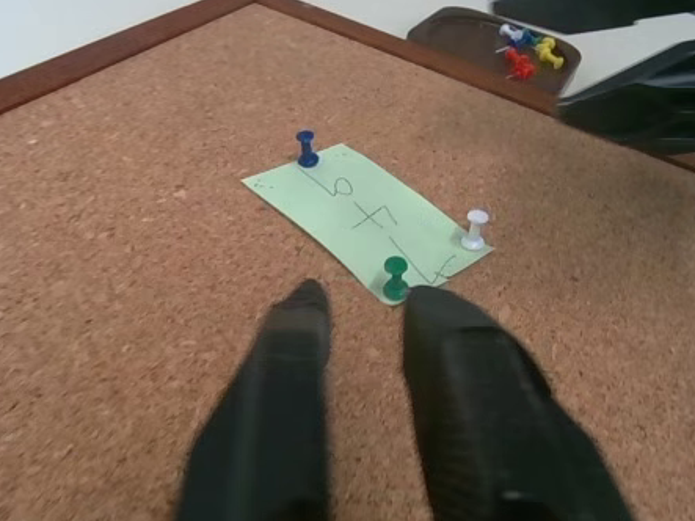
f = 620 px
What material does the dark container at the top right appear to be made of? It appears to be made of plastic.
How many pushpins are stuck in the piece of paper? Three pushpins
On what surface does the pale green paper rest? A cork board
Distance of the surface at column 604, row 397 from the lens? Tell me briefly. The surface at column 604, row 397 is at a depth of 171 millimetres.
